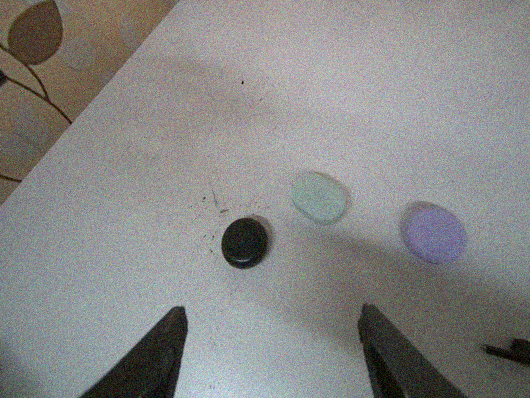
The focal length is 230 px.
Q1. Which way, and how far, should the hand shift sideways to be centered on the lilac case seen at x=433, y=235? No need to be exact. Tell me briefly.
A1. Probably 14 centimetres right.

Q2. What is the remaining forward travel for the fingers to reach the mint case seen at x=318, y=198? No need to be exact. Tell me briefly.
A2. Something like 14 centimetres.

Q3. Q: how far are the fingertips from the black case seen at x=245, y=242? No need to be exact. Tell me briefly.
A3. About 14 centimetres straight-line.

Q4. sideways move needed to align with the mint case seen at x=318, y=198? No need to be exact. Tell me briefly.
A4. Around 5 centimetres right.

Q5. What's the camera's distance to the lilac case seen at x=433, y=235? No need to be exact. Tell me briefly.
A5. About 20 centimetres from the camera.

